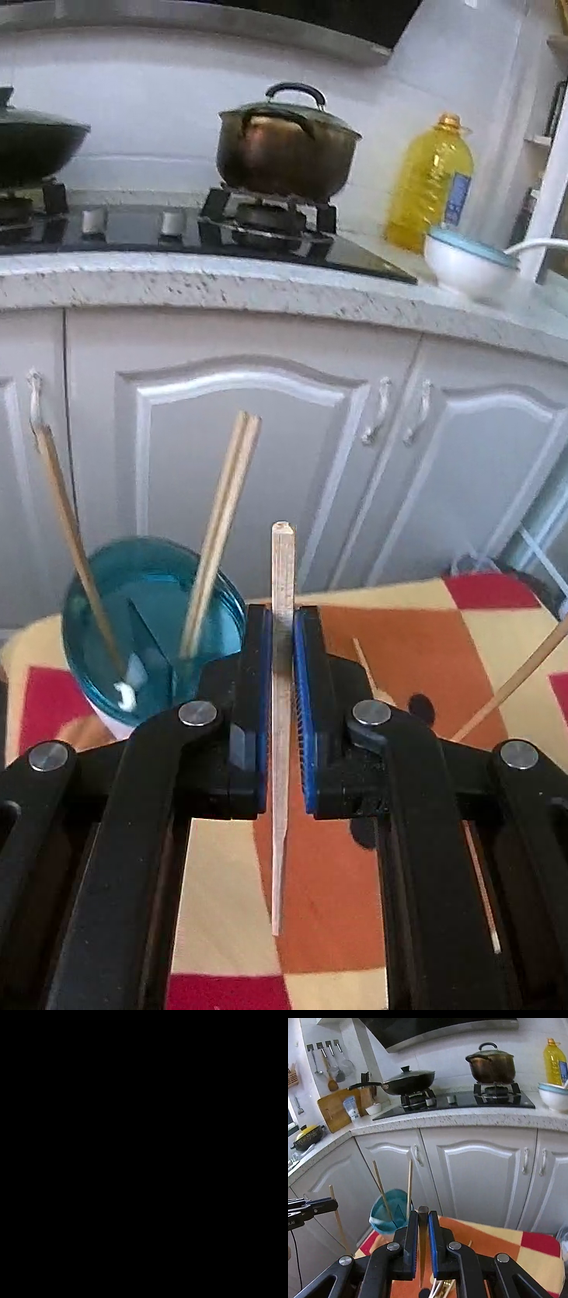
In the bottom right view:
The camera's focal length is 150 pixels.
In this picture, how far from the camera is the point at 328,1174? In inches, please. A rough figure will do. Number only. 27
How much more distant than the point at 521,1122 is the point at 370,1175? In inches, please. A rough figure will do. Number only. 22
What's the distance to the cup at 393,1211 from the camera position? In inches, please. A rough figure will do. Number only. 16
